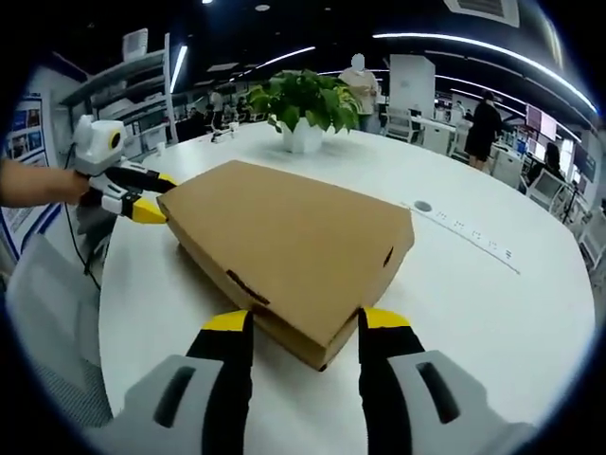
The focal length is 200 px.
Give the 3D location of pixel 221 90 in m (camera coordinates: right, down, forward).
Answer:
(-2.732, -4.421, 5.113)

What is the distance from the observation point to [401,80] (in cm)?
387.6

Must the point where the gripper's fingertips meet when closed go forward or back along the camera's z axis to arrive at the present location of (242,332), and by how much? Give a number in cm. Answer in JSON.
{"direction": "back", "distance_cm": 4.6}

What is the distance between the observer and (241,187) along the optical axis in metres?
0.220

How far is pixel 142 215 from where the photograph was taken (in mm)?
184

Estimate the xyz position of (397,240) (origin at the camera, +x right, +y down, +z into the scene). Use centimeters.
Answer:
(7.2, 1.2, 14.1)

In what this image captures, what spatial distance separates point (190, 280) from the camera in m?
0.230

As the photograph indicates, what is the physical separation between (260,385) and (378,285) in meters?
0.134

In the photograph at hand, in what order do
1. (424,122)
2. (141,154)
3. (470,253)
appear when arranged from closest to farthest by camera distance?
(470,253), (141,154), (424,122)

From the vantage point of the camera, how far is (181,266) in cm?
24.9

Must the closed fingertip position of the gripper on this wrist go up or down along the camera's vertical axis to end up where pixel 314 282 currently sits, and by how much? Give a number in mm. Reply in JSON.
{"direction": "up", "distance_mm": 21}

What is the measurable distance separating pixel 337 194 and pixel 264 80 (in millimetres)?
7071

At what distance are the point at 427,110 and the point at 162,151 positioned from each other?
5.657m

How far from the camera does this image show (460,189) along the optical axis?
16.84 inches

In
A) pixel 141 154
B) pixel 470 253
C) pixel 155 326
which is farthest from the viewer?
pixel 141 154

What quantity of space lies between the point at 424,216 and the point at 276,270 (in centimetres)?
32.3

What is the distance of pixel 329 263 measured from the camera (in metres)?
0.124

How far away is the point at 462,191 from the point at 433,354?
21.39 inches

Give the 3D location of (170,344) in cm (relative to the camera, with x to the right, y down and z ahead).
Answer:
(-14.5, 13.1, 15.2)

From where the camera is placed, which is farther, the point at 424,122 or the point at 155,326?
the point at 424,122

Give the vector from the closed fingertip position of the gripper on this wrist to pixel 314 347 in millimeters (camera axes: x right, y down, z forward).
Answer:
(-6, 7, -41)

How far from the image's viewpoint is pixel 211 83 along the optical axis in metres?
4.854

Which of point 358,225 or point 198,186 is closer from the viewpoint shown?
point 358,225

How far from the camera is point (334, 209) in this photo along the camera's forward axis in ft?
0.565

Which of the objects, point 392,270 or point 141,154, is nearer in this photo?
point 392,270

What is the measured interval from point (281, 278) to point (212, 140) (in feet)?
3.904

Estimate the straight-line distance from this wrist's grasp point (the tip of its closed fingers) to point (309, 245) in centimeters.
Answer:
4.3
